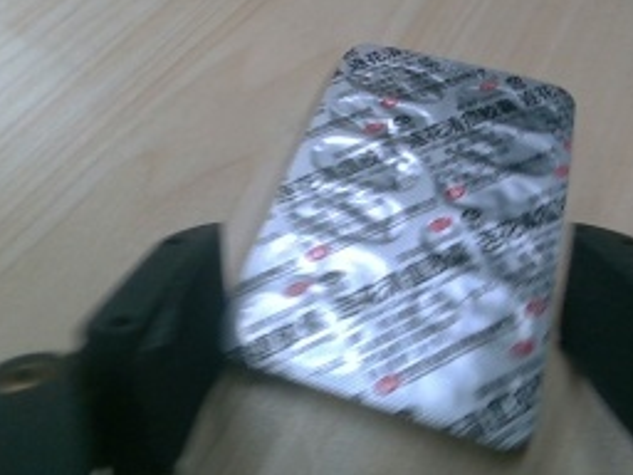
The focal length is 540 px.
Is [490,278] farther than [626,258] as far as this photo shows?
Yes

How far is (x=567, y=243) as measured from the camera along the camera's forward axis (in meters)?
0.10

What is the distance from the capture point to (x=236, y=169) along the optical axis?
128 mm

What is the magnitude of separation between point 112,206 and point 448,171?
7.6 centimetres

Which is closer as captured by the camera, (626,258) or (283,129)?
(626,258)

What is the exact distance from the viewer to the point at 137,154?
13.1 cm

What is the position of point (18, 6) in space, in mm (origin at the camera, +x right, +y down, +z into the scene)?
(-87, -68, 159)

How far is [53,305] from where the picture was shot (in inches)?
4.45

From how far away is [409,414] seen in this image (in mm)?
96

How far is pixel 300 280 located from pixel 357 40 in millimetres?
76

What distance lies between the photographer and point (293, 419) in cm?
10.0

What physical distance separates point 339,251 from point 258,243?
17 millimetres

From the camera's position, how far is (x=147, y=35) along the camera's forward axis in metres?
0.15

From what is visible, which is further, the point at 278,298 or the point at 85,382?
the point at 278,298

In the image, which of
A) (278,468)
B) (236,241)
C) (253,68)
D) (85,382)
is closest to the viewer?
(85,382)

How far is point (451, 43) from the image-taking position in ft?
0.48

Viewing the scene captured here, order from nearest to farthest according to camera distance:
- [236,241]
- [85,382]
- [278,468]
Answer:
1. [85,382]
2. [278,468]
3. [236,241]

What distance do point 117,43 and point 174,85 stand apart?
24 mm

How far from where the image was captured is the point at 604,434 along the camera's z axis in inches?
3.77

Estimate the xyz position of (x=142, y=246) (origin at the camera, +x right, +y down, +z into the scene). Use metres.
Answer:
(-0.038, 0.002, 0.119)

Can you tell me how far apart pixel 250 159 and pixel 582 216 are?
0.255ft

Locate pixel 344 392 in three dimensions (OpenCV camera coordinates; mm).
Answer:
(5, 28, 98)
